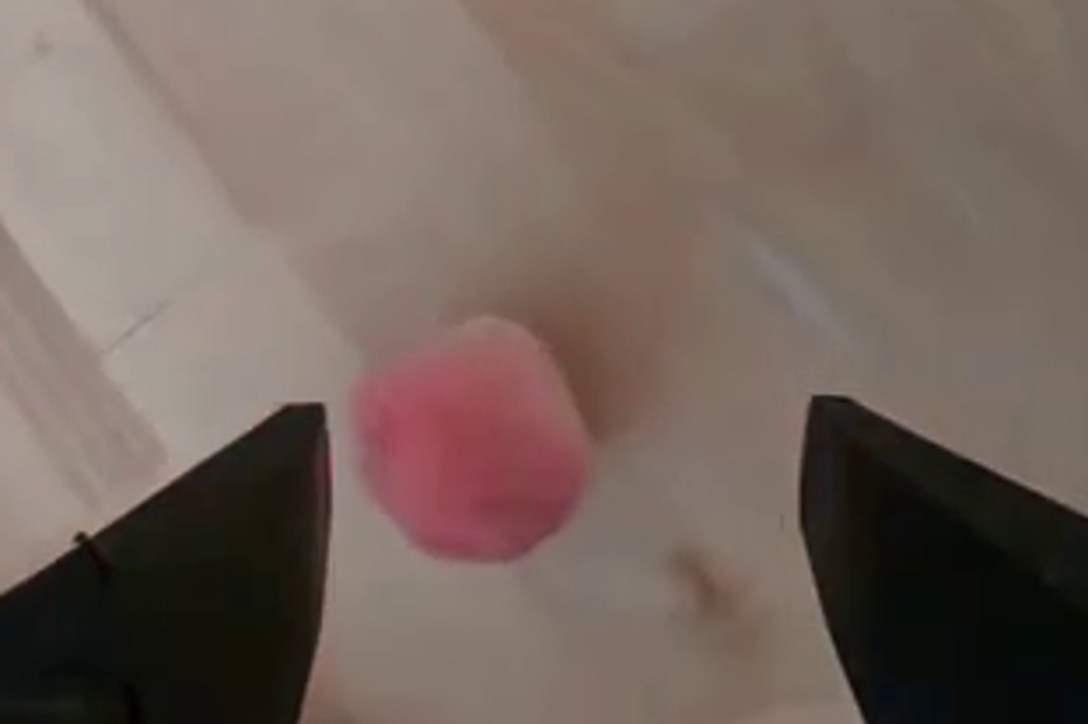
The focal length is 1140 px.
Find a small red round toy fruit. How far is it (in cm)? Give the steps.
Location: (474, 452)
Edge pixels: (420, 341), (526, 554)
Size in pixels = √((526 − 420)² + (554 − 341)²) = 238 px
Actual size ≈ 2.8 cm
Depth = focal length × actual size ÷ size in pixels = 1140 × 2.8 ÷ 238 = 13.4 cm
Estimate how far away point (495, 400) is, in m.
0.129
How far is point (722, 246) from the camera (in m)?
0.129
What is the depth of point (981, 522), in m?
0.077
